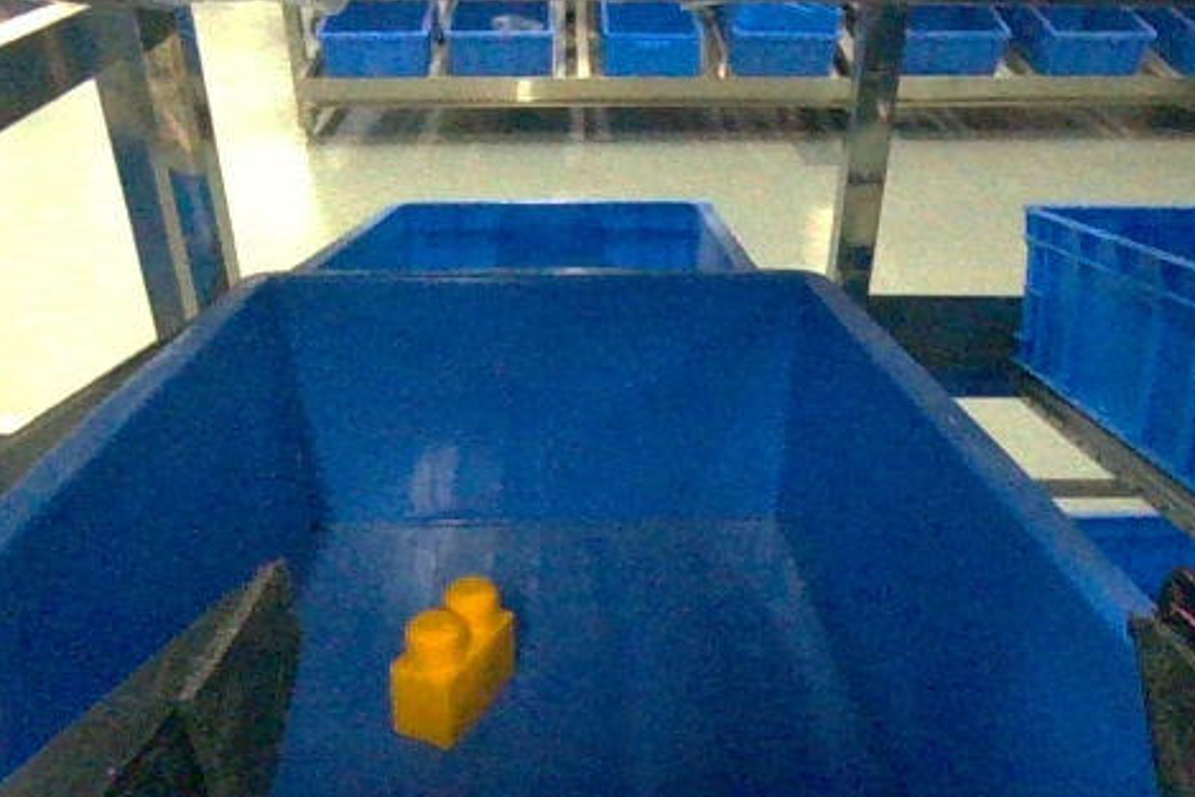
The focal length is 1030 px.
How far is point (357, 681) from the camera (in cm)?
52.6
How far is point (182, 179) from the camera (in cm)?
98.3
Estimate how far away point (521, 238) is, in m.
1.074
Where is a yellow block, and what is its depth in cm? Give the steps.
Pixel: (452, 665)
Edges: (399, 731), (498, 598)
Size in pixels = sqrt((498 - 399)**2 + (731 - 598)**2) = 166 px
Actual size ~ 7.6 cm
Depth = focal length * actual size / size in pixels = 1030 * 7.6 / 166 = 47.2 cm
